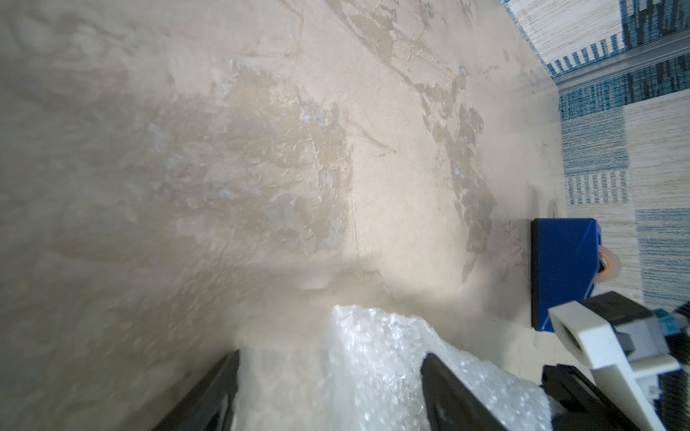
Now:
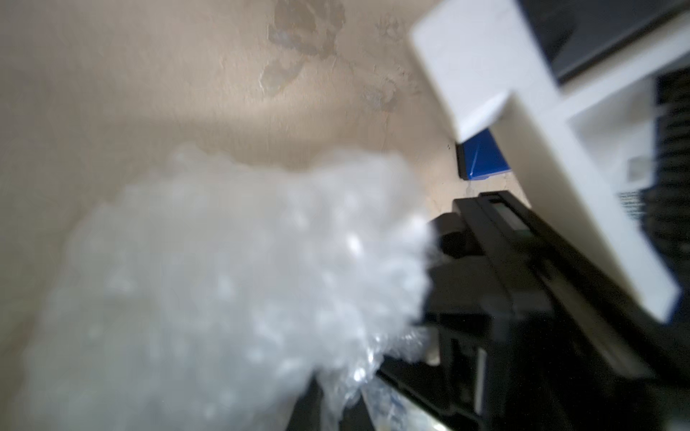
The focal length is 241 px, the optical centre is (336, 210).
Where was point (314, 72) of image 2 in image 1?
[478, 264]
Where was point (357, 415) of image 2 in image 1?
out of view
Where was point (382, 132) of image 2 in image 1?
[498, 295]
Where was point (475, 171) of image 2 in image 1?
[544, 323]
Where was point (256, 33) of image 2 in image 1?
[464, 249]
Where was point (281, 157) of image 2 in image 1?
[462, 316]
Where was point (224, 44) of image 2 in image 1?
[454, 258]
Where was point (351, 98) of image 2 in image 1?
[489, 276]
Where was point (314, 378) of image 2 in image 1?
out of view
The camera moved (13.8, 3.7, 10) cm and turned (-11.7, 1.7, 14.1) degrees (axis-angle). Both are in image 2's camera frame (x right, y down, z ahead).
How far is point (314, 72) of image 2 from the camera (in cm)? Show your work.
Match in image 1: (478, 264)
Lens distortion: small, but non-square pixels can throw off triangulation
Depth by eye ≈ 12.8 cm
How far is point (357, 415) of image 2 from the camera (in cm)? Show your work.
Match in image 1: out of view, so can't triangulate
Depth by eye ≈ 6.6 cm
